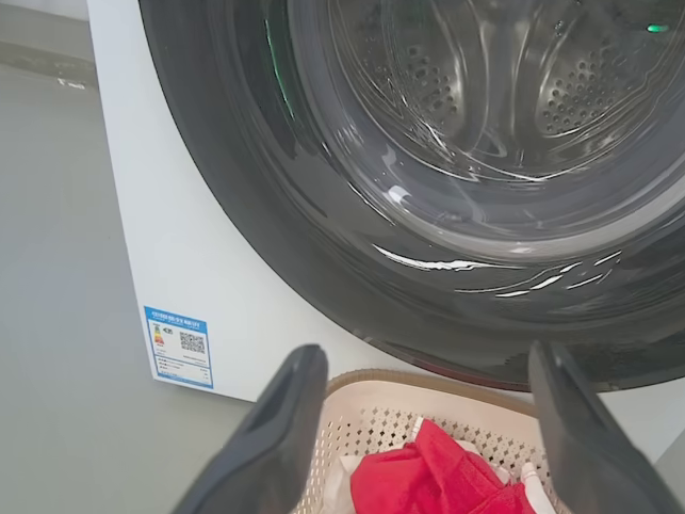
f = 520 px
Pixel (372, 60) appears at a camera distance of 42.5cm.
Between pixel (556, 302) and pixel (416, 487), the one that lies farther from the camera is pixel (416, 487).
The distance between the lens and pixel (487, 154) is 43.6cm.
Depth-wise, of pixel (221, 360) and pixel (244, 167), the nearer is pixel (244, 167).
The depth of pixel (21, 366) is 70.9cm.
